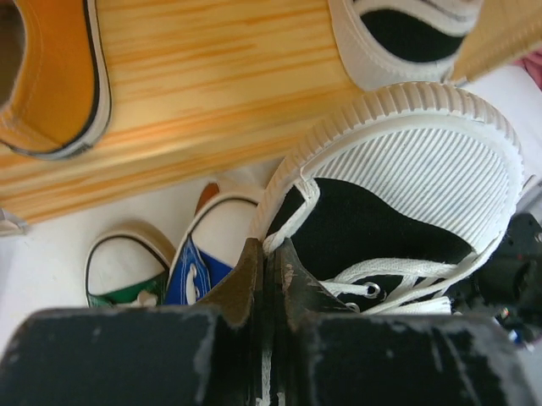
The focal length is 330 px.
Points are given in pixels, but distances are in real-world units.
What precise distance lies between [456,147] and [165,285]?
11.02 inches

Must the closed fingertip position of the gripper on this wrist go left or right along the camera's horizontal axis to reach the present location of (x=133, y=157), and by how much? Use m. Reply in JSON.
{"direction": "left", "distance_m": 0.090}

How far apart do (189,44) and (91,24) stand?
5.8cm

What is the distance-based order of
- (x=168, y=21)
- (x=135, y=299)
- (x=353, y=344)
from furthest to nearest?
(x=135, y=299) → (x=168, y=21) → (x=353, y=344)

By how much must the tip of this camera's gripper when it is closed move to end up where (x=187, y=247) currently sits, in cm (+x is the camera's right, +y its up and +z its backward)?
(-6.2, -1.4, -9.3)

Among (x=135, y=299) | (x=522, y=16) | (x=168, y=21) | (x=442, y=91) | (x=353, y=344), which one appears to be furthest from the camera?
(x=135, y=299)

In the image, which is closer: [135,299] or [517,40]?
[517,40]

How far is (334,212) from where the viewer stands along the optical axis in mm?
130

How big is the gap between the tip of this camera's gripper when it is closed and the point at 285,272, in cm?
4.8

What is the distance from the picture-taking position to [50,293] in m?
0.331

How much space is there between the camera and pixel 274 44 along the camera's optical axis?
0.231 metres

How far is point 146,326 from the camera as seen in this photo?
0.033 m

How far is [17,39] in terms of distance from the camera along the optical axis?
6.17 inches

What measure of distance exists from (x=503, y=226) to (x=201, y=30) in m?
0.212

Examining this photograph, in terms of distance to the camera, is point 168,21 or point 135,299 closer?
point 168,21

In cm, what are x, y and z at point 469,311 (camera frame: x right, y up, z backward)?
(24.1, -13.6, -40.6)

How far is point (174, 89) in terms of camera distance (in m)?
0.220

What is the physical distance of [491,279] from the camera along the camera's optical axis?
1.223ft

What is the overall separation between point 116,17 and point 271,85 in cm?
11.0

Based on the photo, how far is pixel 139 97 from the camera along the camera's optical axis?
0.216m

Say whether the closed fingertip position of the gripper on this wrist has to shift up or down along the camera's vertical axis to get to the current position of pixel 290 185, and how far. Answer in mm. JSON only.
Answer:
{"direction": "up", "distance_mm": 26}

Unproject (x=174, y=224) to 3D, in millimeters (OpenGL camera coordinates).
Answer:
(-110, -24, -357)

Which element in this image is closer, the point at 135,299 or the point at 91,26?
the point at 91,26

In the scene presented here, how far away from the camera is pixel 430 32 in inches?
7.23

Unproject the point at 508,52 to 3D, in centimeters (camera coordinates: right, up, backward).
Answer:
(14.1, 9.1, -19.8)

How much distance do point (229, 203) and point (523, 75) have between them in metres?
0.469

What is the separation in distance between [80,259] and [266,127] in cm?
25.0
